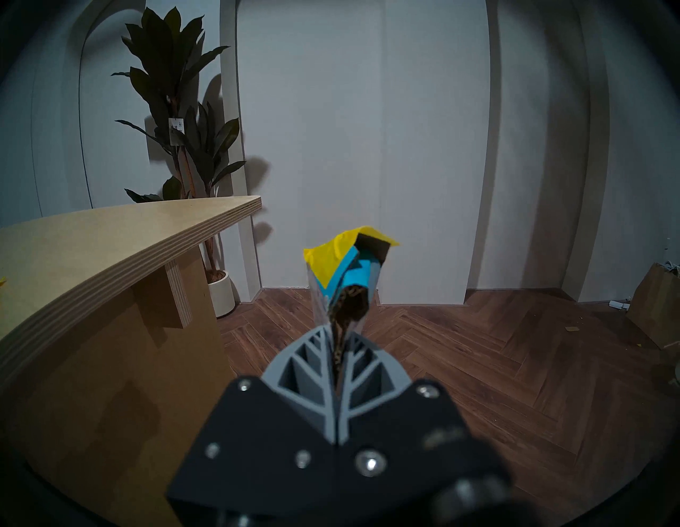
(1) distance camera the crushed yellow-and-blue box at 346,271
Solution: 0.08 m
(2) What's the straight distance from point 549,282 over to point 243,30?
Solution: 2.44 m
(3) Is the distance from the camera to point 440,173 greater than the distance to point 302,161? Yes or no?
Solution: No
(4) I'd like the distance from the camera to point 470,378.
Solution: 0.96 m
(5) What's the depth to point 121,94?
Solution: 1.32 m
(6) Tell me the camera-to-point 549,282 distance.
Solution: 1.58 m
